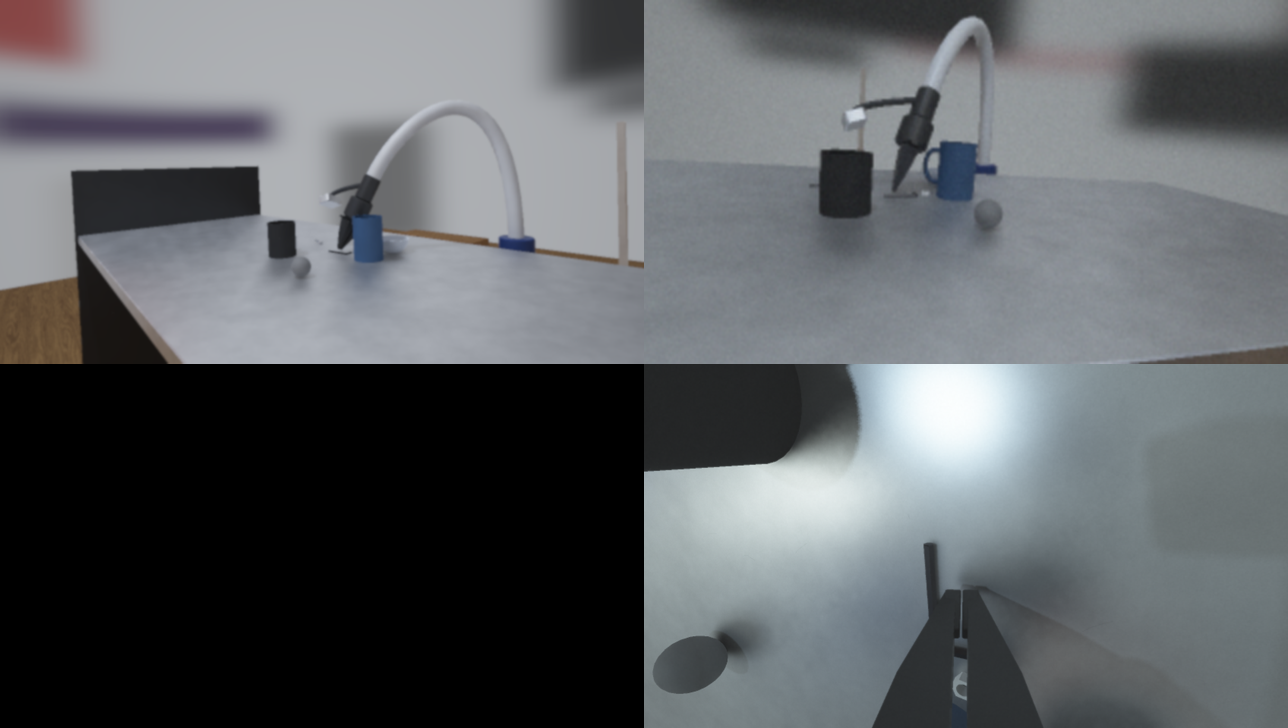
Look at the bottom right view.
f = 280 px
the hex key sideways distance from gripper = 1.5 centimeters left
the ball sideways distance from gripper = 20.4 centimeters left
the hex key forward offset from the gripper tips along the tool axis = 0.7 centimeters
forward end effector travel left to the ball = 1.1 centimeters
